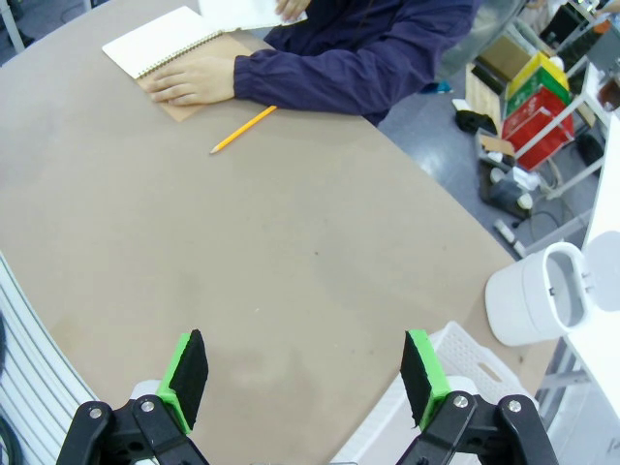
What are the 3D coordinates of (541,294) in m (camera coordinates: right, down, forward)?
(0.308, 0.071, 0.395)

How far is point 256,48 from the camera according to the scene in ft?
1.968

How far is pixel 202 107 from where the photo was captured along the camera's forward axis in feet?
1.727

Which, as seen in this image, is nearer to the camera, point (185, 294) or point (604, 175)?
point (185, 294)

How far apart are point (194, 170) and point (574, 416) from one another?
184.1 cm

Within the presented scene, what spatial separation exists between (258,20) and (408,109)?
1.483m

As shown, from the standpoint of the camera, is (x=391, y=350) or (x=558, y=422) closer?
(x=391, y=350)

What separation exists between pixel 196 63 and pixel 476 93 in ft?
7.107

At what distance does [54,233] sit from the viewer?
40.3cm

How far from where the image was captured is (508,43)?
6.574ft

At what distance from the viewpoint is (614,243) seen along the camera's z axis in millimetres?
402

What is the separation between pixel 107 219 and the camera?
1.409 ft

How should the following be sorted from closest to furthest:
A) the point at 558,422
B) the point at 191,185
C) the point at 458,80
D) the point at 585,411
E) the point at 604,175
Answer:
the point at 191,185 < the point at 604,175 < the point at 585,411 < the point at 558,422 < the point at 458,80

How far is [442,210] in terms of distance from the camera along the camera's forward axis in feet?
1.824

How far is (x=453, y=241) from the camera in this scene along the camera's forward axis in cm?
54.0

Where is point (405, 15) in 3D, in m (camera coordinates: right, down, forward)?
(0.164, -0.387, 0.501)

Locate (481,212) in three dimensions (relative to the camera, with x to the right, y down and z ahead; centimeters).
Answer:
(92.6, -15.8, 173.8)

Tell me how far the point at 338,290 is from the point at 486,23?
5.220ft

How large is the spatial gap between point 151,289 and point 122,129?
0.867 feet

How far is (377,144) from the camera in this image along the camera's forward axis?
575 mm

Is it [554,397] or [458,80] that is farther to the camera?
[458,80]

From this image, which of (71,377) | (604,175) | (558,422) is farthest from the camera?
(558,422)

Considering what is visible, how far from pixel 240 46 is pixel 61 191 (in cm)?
41.7
